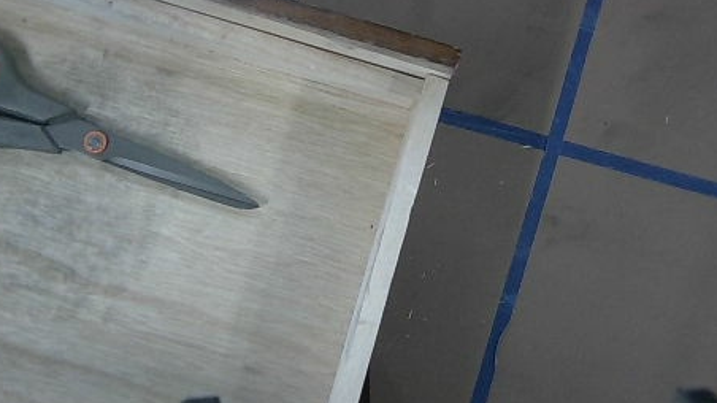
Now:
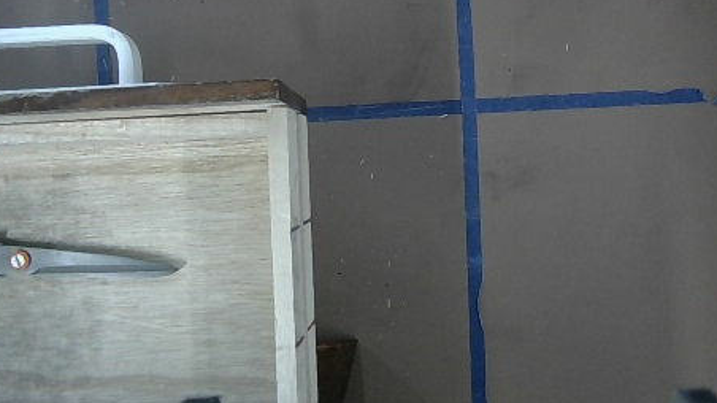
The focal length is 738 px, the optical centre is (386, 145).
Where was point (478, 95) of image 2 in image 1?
[566, 138]
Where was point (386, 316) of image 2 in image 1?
[405, 322]
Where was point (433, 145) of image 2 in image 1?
[509, 169]
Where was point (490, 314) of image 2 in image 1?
[508, 354]
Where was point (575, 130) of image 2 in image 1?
[648, 201]
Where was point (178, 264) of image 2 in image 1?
[259, 201]
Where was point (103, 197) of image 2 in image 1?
[202, 107]
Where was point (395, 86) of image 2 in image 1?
[492, 99]
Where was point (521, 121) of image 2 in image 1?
[600, 174]
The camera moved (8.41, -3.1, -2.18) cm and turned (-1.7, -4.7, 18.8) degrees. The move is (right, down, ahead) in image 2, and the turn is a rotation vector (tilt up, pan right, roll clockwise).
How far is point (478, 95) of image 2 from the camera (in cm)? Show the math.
In image 1: (566, 138)
Lens distortion: small
Corrected for the turn = (566, 138) rotated by (1.7, 4.7, -18.8) degrees = (615, 47)
Parallax in x = 615 - 478 = 137 px
Pixels from centre = 615 - 386 = 229 px
Depth = (focal length * move right - pixels from centre * move ahead) / parallax = (738 * 8.41 - 229 * (-2.18)) / 137 = (6206.58 - (-499.22)) / 137 = 6705.8 / 137 = 48.9 cm
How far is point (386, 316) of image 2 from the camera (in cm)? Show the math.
In image 1: (405, 322)
Lens distortion: small
Corrected for the turn = (405, 322) rotated by (1.7, 4.7, -18.8) degrees = (517, 275)
Parallax in x = 517 - 386 = 131 px
Pixels from centre = 517 - 386 = 131 px
Depth = (focal length * move right - pixels from centre * move ahead) / parallax = (738 * 8.41 - 131 * (-2.18)) / 131 = (6206.58 - (-285.58)) / 131 = 6492.16 / 131 = 49.6 cm
